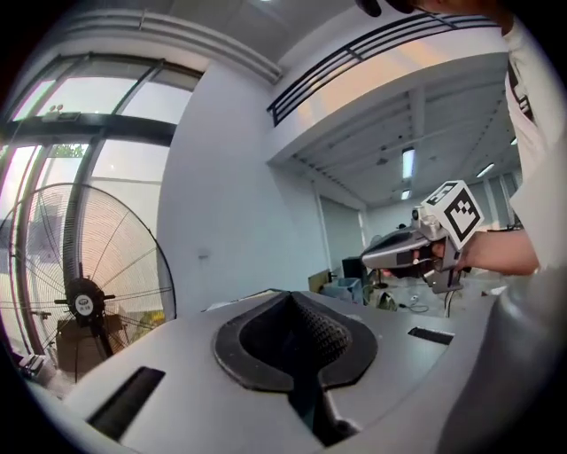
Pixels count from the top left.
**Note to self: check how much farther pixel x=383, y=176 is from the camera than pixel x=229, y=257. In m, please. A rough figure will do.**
1.7 meters.

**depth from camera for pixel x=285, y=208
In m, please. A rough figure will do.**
1.8 meters.

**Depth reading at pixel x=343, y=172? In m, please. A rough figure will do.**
2.7 meters.

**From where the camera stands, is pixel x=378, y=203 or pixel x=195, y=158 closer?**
Pixel x=195, y=158.

